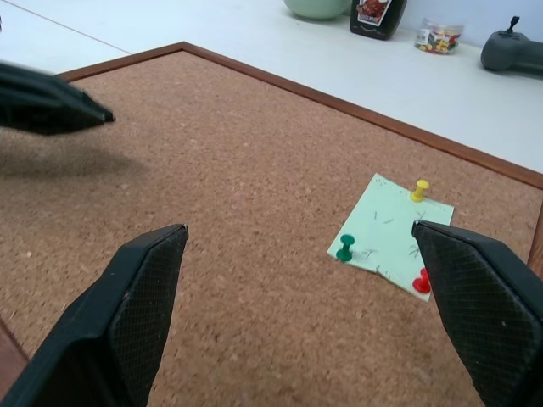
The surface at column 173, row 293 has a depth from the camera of 90 mm.
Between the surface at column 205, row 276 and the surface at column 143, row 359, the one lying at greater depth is the surface at column 205, row 276.
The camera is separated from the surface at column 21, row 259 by 151 mm.
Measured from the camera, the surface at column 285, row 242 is 170 mm away.
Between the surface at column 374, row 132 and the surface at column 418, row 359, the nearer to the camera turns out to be the surface at column 418, row 359.
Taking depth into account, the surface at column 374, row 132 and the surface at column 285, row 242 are 140 mm apart.
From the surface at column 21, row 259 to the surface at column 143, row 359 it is 120 mm.
